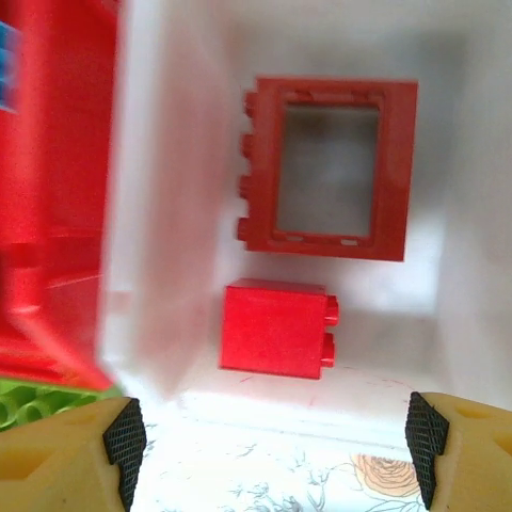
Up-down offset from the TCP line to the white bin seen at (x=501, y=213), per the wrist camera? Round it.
up by 3 cm
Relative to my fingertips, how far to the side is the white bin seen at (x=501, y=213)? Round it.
right by 7 cm
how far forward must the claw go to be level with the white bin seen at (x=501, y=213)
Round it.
5 cm
